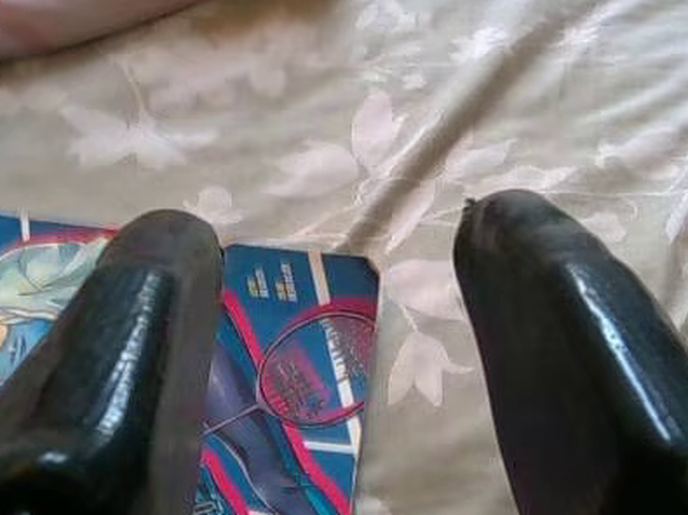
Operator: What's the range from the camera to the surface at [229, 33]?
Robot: about 14.2 inches
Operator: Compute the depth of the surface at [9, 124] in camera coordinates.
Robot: about 12.4 inches
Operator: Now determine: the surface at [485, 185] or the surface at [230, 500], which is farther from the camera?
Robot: the surface at [485, 185]
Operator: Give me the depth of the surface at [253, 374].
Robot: about 9.7 inches
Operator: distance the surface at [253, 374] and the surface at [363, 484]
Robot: about 2.1 inches
